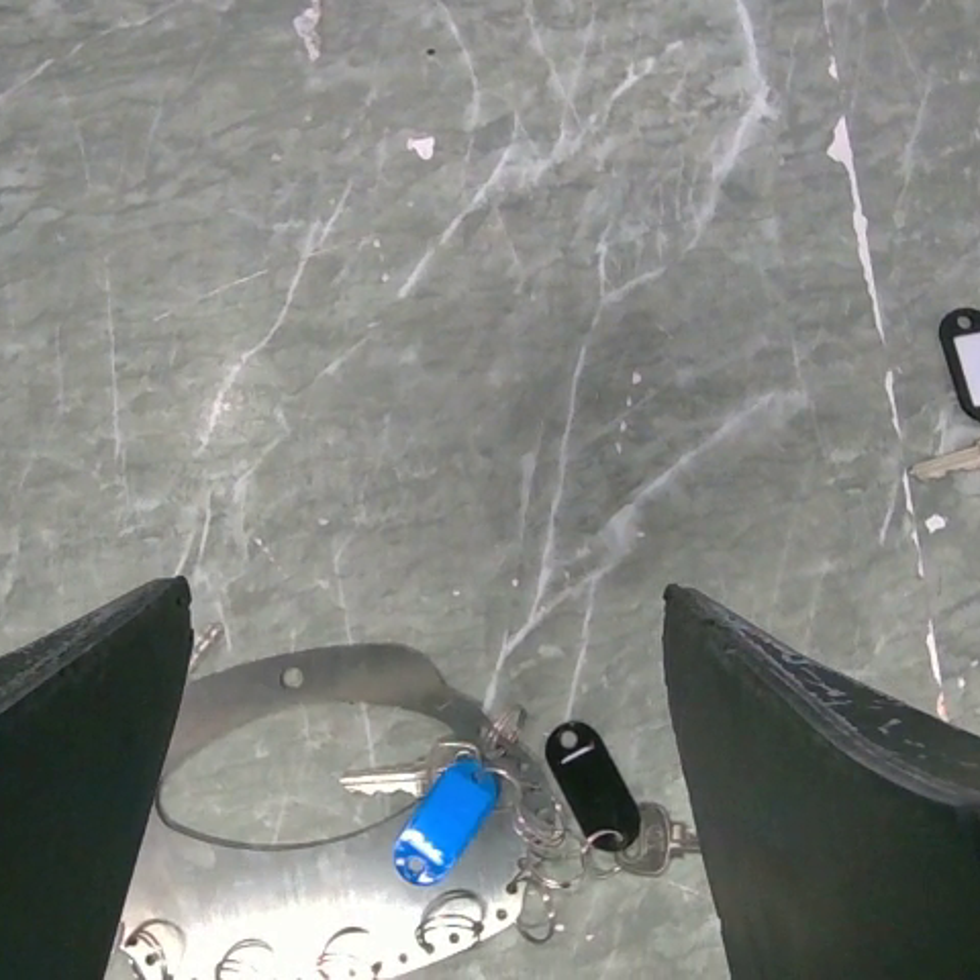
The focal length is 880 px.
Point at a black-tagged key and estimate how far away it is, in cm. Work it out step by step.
Position in the image: (584, 770)
Endpoints: (560, 725), (625, 846)
Apparent size = sqrt((625 - 560)**2 + (846 - 725)**2) = 137 px
Real size ~ 4.8 cm
Depth = focal length * real size / apparent size = 880 * 4.8 / 137 = 30.8 cm
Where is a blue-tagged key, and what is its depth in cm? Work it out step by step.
Position in the image: (446, 821)
Endpoints: (404, 878), (483, 769)
Apparent size = sqrt((483 - 404)**2 + (878 - 769)**2) = 135 px
Real size ~ 4.9 cm
Depth = focal length * real size / apparent size = 880 * 4.9 / 135 = 31.9 cm
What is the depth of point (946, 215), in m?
0.364
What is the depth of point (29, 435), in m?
0.359
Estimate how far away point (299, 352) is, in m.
0.362
